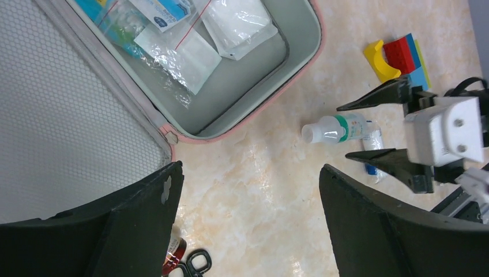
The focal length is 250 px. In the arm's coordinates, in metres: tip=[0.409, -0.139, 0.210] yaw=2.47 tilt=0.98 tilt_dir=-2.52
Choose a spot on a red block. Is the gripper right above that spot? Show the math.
Red block: at (396, 48)
Going straight down, the gripper lands at: (192, 160)
Offset right in the picture ~ 0.355 m
Offset up in the picture ~ 0.198 m
Picture right, in the arm's axes = (cos(yaw), sin(yaw)) = (cos(2.47), sin(2.47)) = (-0.783, 0.622)
Picture up, in the arm's axes = (-sin(yaw), cos(yaw)) = (-0.622, -0.783)
Move = offset right * picture right + offset up * picture up = 0.355 * (-0.783, 0.622) + 0.198 * (-0.622, -0.783) = (-0.401, 0.066) m
Goal = tip + move = (0.409, -0.139) + (-0.401, 0.066) = (0.008, -0.073) m
Length of the move = sqrt((-0.401)**2 + 0.066**2) = 0.406 m
Lined up (within 0.02 m)? 0.406 >= 0.02, so no
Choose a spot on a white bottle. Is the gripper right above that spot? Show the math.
White bottle: at (338, 128)
Going straight down, the gripper lands at: (192, 160)
Offset right in the picture ~ 0.205 m
Offset up in the picture ~ 0.046 m
Picture right, in the arm's axes = (cos(yaw), sin(yaw)) = (cos(2.47), sin(2.47)) = (-0.783, 0.622)
Picture up, in the arm's axes = (-sin(yaw), cos(yaw)) = (-0.622, -0.783)
Move = offset right * picture right + offset up * picture up = 0.205 * (-0.783, 0.622) + 0.046 * (-0.622, -0.783) = (-0.189, 0.091) m
Goal = tip + move = (0.409, -0.139) + (-0.189, 0.091) = (0.220, -0.048) m
Length of the move = sqrt((-0.189)**2 + 0.091**2) = 0.210 m
Lined up (within 0.02 m)? 0.210 >= 0.02, so no
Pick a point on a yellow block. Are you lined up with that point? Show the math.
Yellow block: at (386, 72)
Going straight down, the gripper lands at: (192, 160)
Offset right in the picture ~ 0.342 m
Offset up in the picture ~ 0.157 m
Picture right, in the arm's axes = (cos(yaw), sin(yaw)) = (cos(2.47), sin(2.47)) = (-0.783, 0.622)
Picture up, in the arm's axes = (-sin(yaw), cos(yaw)) = (-0.622, -0.783)
Move = offset right * picture right + offset up * picture up = 0.342 * (-0.783, 0.622) + 0.157 * (-0.622, -0.783) = (-0.365, 0.090) m
Goal = tip + move = (0.409, -0.139) + (-0.365, 0.090) = (0.044, -0.049) m
Length of the move = sqrt((-0.365)**2 + 0.090**2) = 0.376 m
Lined up (within 0.02 m)? 0.376 >= 0.02, so no
